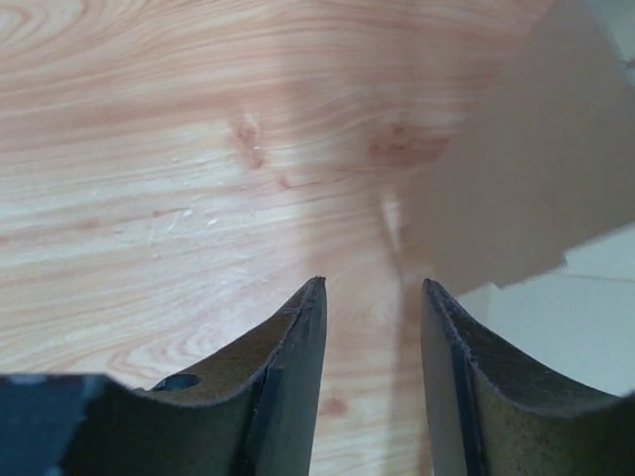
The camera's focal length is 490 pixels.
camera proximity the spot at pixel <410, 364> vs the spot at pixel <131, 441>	the spot at pixel <131, 441>
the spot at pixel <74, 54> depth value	29 centimetres
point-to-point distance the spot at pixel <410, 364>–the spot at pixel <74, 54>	27 centimetres
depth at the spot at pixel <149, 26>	29 centimetres
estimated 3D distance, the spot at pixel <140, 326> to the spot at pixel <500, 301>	22 centimetres
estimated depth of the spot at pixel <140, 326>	30 centimetres
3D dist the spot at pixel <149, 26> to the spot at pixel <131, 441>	30 centimetres
